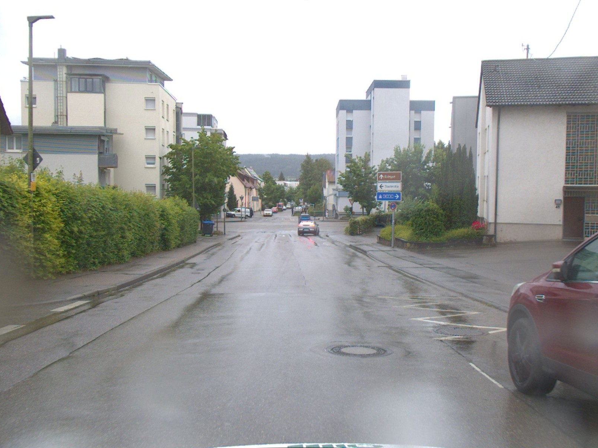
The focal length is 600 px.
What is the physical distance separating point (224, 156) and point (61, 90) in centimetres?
1679

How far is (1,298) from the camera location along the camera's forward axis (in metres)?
12.4

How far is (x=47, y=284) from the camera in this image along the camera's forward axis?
14.7 meters

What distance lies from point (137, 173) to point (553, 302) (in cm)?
5763

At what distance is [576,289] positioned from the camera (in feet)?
16.0

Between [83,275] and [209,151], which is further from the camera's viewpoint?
[209,151]

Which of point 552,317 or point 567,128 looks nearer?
point 552,317

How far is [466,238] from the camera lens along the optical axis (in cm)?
3085

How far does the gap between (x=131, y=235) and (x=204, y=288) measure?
850cm

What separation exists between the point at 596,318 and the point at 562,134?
28.7 metres

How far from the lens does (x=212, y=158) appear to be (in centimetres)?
5899

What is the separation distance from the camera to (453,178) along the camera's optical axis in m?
32.8

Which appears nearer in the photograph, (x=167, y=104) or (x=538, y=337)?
(x=538, y=337)

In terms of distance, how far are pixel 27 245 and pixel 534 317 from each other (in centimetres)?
1191

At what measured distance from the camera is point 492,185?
31497 mm

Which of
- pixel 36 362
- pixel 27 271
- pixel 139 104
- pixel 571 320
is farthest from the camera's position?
pixel 139 104

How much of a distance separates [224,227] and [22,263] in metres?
50.4

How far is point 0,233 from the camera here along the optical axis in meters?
13.3

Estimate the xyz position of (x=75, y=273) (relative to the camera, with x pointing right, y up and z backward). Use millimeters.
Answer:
(-6402, -1357, -17358)

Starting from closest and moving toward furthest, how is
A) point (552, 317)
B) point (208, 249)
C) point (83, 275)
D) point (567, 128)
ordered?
1. point (552, 317)
2. point (83, 275)
3. point (567, 128)
4. point (208, 249)

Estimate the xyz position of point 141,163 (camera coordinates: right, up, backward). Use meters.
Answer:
(-15.58, 5.73, -59.66)

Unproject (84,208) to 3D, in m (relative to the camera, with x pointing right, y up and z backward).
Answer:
(-6.24, 0.43, -17.60)

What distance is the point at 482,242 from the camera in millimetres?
30472
